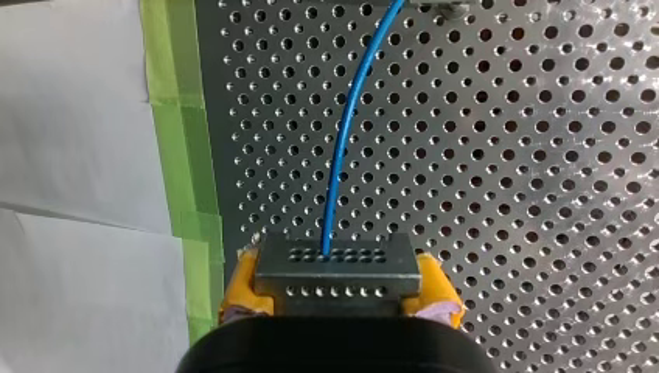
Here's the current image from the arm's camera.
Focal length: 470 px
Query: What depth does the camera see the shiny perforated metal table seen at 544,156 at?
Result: 13 inches
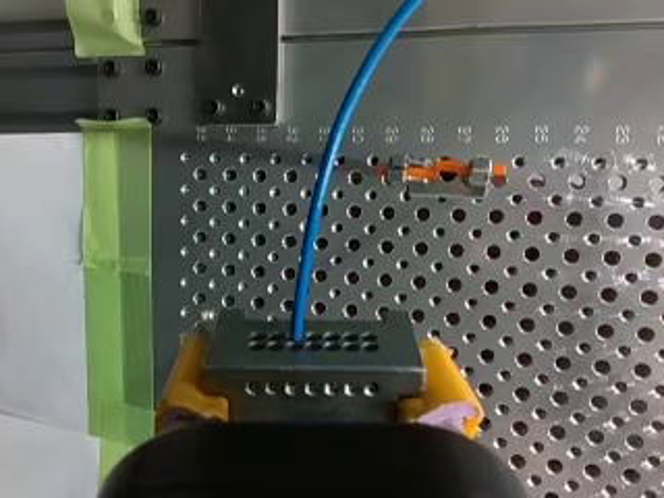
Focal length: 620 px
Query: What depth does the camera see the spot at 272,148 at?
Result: 15 inches
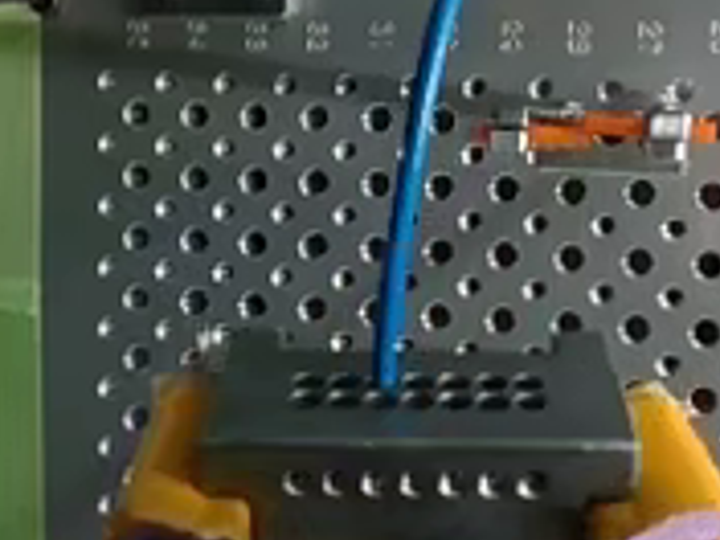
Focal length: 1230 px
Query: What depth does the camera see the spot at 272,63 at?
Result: 15 inches
